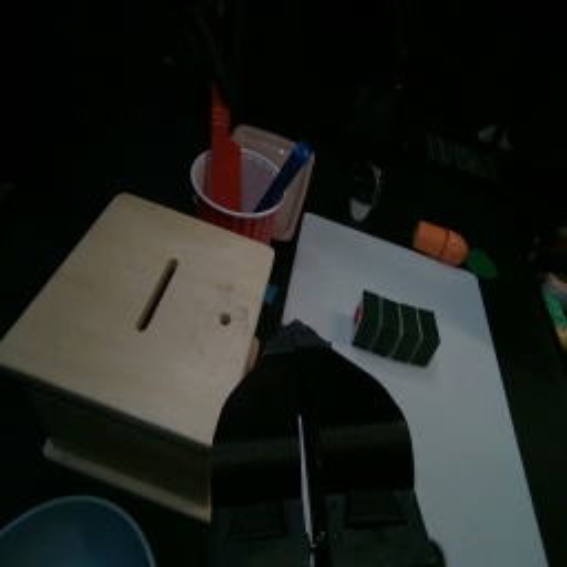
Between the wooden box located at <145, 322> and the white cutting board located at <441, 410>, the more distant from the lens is the white cutting board.
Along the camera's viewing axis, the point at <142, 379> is 0.22 metres out.
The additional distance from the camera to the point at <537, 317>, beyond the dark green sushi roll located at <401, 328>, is 0.13 metres.
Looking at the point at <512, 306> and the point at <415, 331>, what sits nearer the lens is the point at <415, 331>.
